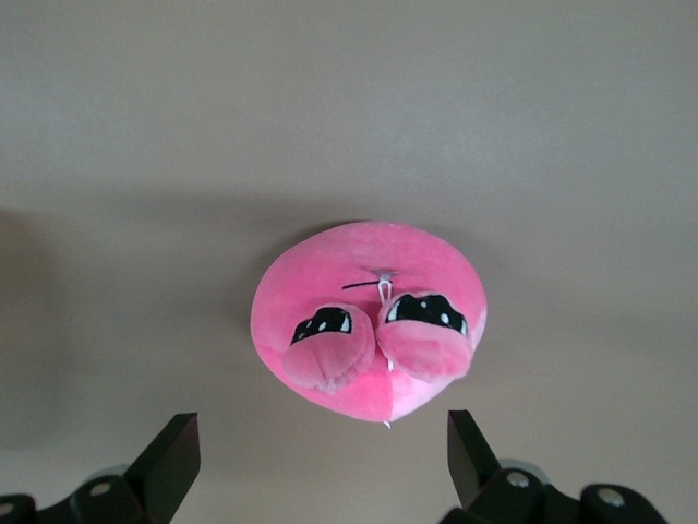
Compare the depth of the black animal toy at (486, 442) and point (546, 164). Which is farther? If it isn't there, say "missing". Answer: missing
How far does the camera sit from point (371, 403), in centimeters? Round it. Just the number. Answer: 26
What's the camera depth reading for point (339, 452), in centimeters? Round it. Just the number. Answer: 45
